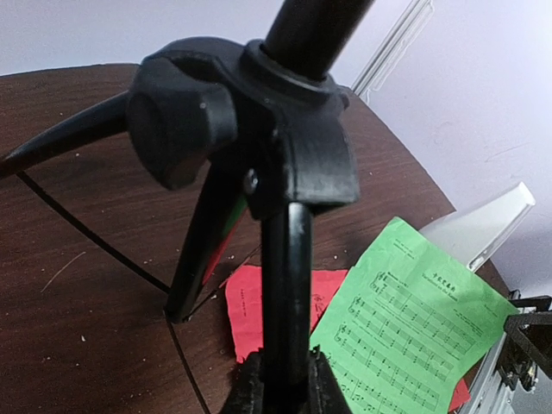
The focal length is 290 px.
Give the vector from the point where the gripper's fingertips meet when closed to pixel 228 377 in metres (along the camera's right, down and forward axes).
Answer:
(-0.047, 0.081, 0.117)

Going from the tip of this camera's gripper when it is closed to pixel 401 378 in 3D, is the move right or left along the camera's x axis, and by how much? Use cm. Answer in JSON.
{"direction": "right", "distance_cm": 13.1}

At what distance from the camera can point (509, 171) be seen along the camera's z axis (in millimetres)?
543

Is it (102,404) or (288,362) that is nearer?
(288,362)

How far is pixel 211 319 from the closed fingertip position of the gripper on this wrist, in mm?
161

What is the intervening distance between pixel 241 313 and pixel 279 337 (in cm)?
17.9

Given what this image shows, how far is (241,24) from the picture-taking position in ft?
1.516

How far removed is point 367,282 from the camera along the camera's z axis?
0.327 metres

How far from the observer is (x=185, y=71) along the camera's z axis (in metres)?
0.061

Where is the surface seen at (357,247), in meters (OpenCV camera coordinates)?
(0.097, 0.042, 0.375)

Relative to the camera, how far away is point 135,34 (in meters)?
0.369

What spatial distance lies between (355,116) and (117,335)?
0.640m

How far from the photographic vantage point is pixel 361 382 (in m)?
0.254

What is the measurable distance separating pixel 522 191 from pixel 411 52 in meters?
0.564

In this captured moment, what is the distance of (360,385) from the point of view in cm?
25.1

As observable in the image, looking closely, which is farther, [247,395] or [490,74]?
[490,74]

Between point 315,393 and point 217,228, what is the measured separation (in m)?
0.071

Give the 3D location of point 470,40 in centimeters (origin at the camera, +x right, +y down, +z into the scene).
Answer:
(46.7, -43.9, 53.1)

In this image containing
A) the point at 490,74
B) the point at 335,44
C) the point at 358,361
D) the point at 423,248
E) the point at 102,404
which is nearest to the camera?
the point at 335,44

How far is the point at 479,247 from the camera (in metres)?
0.340

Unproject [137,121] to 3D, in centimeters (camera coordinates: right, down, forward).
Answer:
(-3.5, -2.3, 6.2)

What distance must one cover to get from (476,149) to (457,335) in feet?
1.662

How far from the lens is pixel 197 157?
0.062 meters

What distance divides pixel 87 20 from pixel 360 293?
1.796 feet

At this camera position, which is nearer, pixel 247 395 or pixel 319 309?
pixel 247 395

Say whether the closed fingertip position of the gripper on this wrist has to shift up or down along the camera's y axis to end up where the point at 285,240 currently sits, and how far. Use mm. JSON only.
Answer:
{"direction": "up", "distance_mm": 47}

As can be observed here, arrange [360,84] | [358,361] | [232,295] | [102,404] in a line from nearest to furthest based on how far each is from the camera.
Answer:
[102,404] → [232,295] → [358,361] → [360,84]
